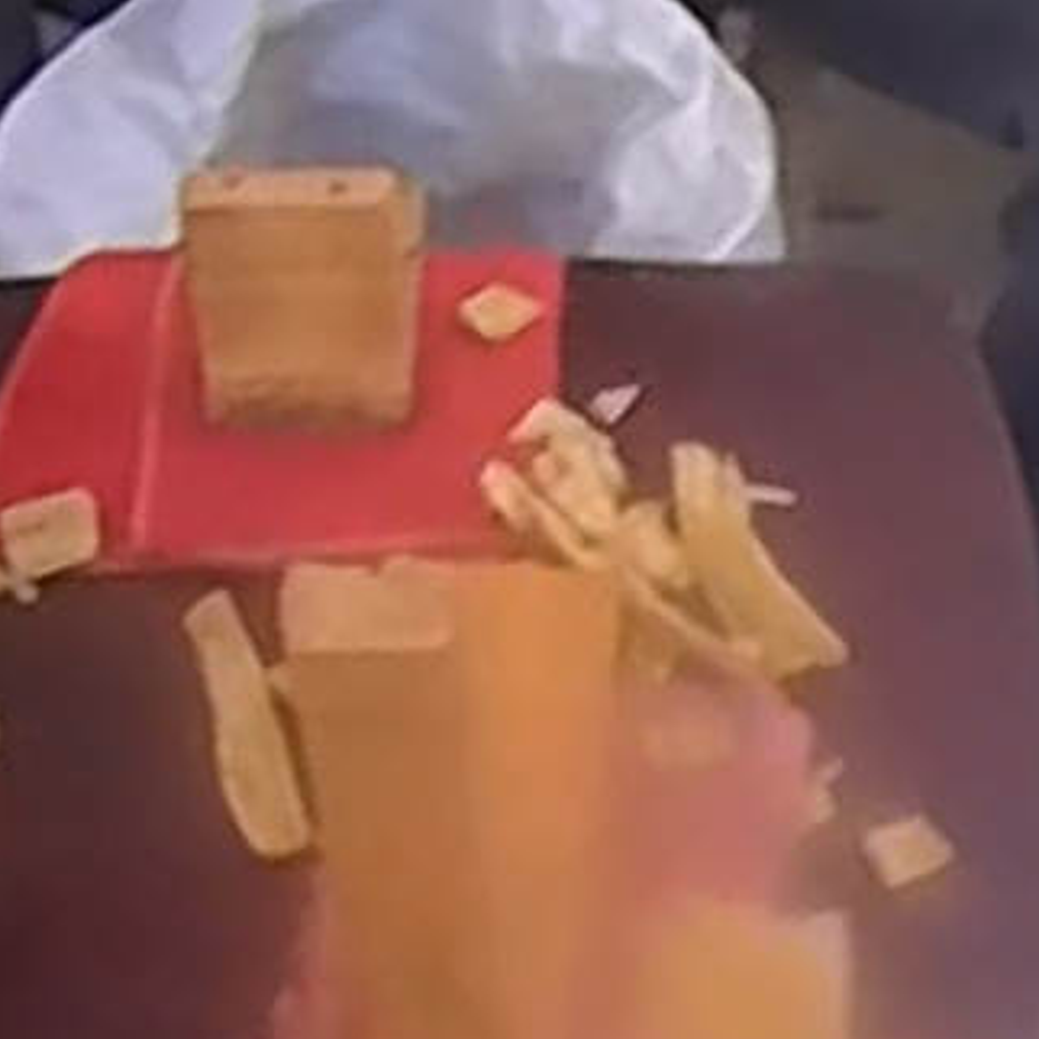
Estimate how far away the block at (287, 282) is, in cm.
73.1
